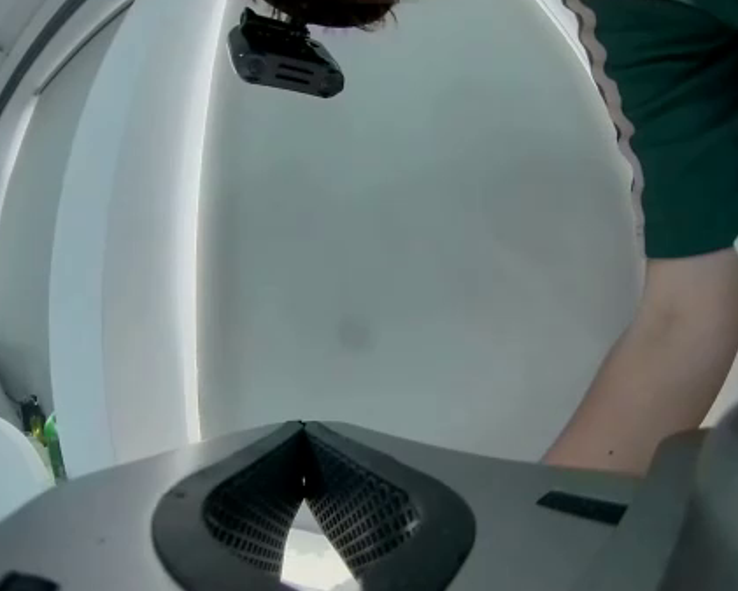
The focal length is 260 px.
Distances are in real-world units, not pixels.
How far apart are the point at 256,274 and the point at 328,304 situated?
12.3 centimetres

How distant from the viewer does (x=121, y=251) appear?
0.255 meters

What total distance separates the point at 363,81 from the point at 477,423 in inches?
21.23

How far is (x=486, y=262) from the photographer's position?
13.51 inches

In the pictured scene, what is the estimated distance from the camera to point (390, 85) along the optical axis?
37.3cm

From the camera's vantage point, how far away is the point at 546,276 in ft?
1.096

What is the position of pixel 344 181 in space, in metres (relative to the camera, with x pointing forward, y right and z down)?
(0.369, -0.031, -0.166)

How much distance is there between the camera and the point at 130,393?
0.245 metres

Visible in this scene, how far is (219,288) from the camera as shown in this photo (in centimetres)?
38.0

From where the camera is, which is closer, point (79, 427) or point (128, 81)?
point (79, 427)

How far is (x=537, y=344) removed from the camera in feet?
1.082

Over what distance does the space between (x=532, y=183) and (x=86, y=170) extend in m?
0.678

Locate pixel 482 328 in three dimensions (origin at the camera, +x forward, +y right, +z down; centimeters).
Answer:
(33.8, 14.5, 4.1)

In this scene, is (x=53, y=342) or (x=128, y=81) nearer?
(x=53, y=342)

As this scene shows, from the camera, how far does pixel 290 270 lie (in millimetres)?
369

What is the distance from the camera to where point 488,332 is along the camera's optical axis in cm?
33.7

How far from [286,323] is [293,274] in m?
0.072

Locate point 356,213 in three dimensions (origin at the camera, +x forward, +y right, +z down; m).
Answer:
(0.364, -0.014, -0.115)

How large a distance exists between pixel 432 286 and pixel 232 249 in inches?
12.06

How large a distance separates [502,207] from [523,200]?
3.3 centimetres
